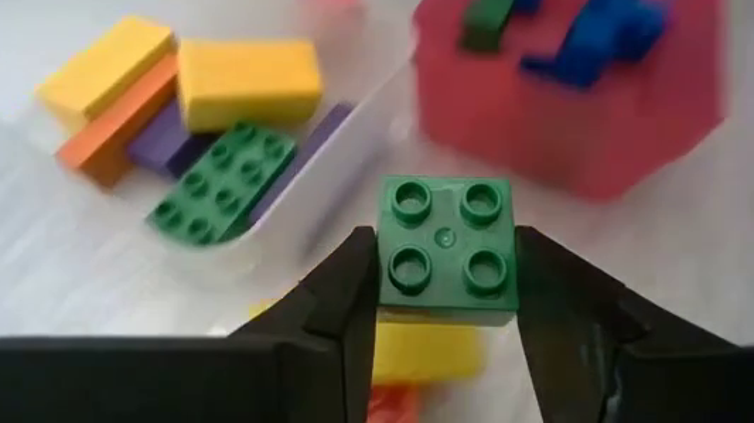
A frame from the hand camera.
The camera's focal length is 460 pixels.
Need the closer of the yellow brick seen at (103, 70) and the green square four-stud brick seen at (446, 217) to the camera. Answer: green square four-stud brick
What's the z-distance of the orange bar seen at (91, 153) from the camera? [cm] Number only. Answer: 19.2
